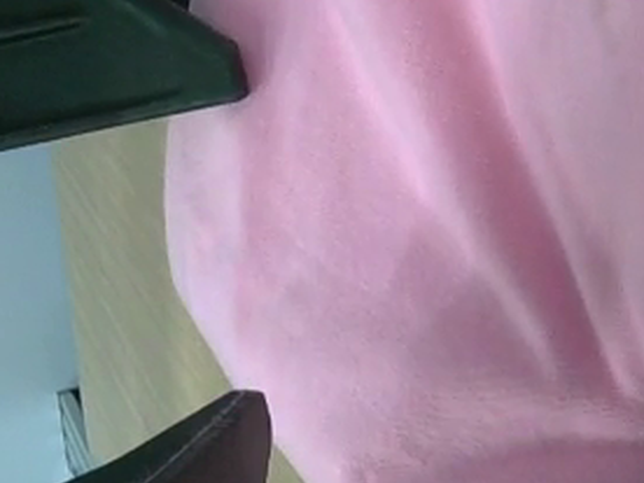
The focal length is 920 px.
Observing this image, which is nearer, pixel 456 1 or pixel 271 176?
pixel 456 1

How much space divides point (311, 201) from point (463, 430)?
2.44 inches

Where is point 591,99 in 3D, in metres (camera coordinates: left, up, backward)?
(-0.043, 0.023, -0.143)

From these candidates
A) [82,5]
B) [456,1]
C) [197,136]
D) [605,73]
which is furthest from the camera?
[197,136]

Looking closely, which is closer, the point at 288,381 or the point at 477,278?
the point at 477,278

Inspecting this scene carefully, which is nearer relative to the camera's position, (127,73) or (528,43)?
(528,43)

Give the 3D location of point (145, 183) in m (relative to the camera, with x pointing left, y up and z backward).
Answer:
(0.080, 0.027, -0.449)

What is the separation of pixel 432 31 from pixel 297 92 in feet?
0.14

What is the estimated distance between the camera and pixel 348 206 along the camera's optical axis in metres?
0.20

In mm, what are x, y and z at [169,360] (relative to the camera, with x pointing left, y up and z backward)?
(77, -62, -485)

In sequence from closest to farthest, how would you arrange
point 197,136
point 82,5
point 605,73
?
point 605,73 < point 82,5 < point 197,136

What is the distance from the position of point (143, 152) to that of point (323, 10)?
0.26 meters

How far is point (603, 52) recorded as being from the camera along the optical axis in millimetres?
139

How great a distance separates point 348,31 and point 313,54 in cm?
1.4

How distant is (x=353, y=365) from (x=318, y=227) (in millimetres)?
31

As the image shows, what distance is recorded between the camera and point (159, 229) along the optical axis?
446 mm

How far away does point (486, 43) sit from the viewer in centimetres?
16.3

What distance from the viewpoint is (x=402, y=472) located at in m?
0.18

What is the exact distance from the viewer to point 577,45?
0.471 feet

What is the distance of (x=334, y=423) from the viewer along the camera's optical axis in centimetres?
19.6

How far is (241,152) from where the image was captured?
0.22 meters

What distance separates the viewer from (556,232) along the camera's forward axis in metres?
0.16
